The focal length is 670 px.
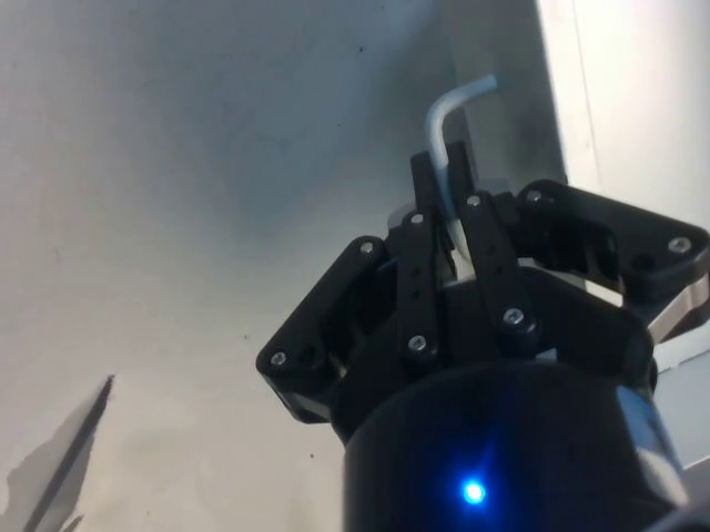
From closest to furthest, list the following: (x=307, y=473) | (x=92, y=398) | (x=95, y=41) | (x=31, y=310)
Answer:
(x=95, y=41) → (x=31, y=310) → (x=92, y=398) → (x=307, y=473)

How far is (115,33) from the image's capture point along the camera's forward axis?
0.426 meters

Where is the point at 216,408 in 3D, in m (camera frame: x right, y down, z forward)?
(-0.115, 0.107, 0.552)

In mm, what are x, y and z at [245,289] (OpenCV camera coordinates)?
(-86, 9, 523)

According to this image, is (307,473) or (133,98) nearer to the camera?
(133,98)

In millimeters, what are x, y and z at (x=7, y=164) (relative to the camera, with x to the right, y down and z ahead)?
(-221, -72, 430)

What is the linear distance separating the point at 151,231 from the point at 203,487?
0.761ft

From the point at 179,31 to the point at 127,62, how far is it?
3.9cm

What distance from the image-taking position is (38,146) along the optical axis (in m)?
0.433

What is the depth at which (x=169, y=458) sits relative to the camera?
21.71 inches

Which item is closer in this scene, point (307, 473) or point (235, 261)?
point (235, 261)

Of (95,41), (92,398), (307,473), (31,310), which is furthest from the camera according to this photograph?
(307,473)

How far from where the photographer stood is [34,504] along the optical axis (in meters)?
0.523

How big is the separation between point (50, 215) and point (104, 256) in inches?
1.74

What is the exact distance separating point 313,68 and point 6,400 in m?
0.322

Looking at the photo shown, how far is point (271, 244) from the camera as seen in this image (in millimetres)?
517

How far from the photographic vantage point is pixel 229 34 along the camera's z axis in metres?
0.451

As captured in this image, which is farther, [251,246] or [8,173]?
[251,246]

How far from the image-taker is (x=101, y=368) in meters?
0.502

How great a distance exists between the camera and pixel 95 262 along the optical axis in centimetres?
47.3

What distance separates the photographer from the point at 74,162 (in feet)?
1.458

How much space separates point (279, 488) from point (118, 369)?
0.190 metres

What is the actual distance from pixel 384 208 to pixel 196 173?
15.1 cm
